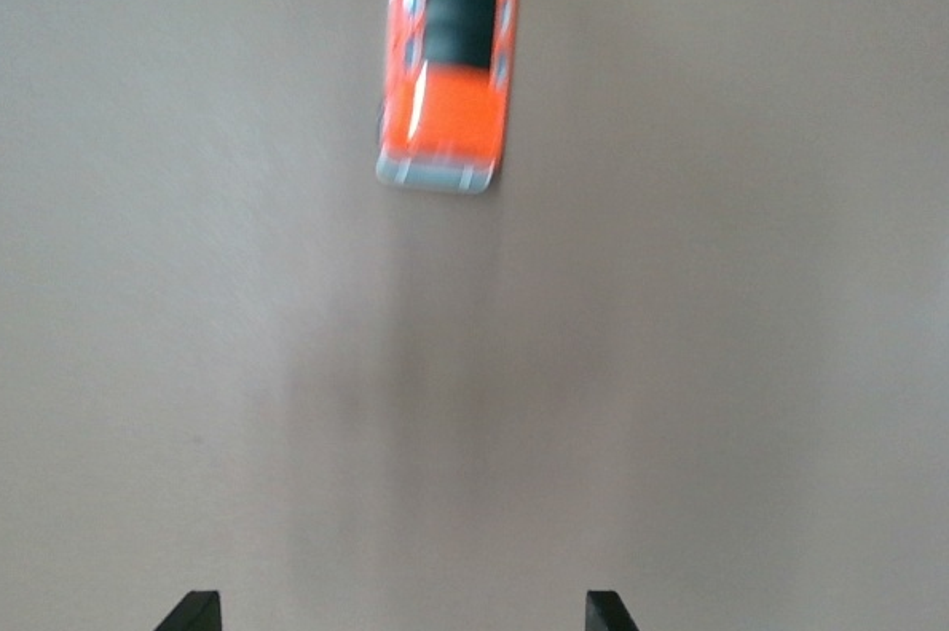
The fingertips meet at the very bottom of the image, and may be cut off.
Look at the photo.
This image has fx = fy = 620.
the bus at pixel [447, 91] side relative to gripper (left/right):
right
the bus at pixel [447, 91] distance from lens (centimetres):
24.0
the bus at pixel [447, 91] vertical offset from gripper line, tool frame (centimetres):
up 16.3
